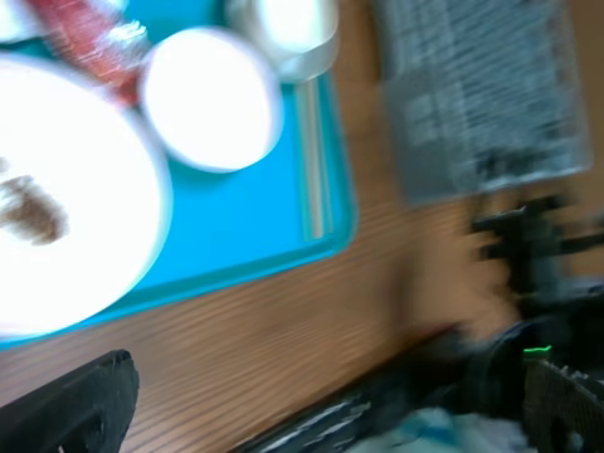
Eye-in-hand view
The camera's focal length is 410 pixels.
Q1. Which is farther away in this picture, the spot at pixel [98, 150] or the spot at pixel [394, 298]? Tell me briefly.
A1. It would be the spot at pixel [394, 298].

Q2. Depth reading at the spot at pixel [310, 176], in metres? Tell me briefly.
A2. Approximately 0.472 m.

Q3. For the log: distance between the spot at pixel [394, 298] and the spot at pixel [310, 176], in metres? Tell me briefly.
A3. The distance is about 0.207 m.

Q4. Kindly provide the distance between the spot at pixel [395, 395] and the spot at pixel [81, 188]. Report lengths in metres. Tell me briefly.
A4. About 0.402 m, straight-line.

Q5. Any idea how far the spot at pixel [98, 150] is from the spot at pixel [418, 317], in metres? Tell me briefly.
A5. I'd say 0.450 m.

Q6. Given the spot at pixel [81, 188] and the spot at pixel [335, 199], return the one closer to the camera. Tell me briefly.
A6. That's the spot at pixel [81, 188].

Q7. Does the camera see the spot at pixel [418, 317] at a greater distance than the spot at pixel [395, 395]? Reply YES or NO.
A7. YES

